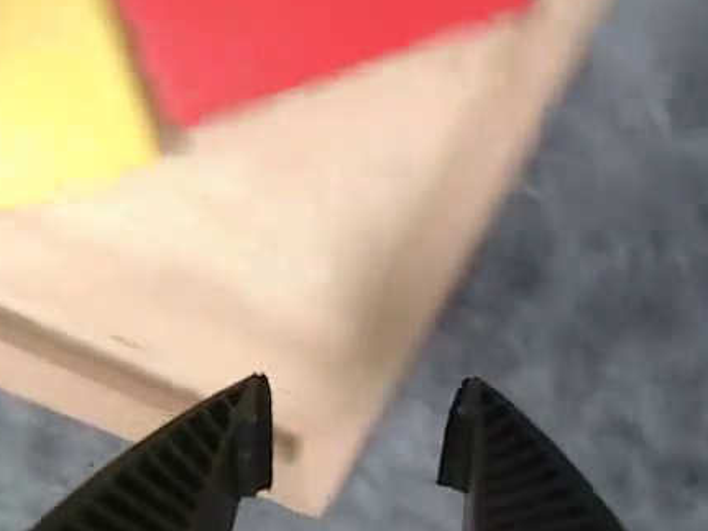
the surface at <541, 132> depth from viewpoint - 151 millimetres
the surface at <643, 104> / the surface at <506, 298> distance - 46 millimetres
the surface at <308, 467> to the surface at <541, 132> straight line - 85 millimetres
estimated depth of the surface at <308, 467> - 162 millimetres
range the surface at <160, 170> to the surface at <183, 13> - 30 millimetres
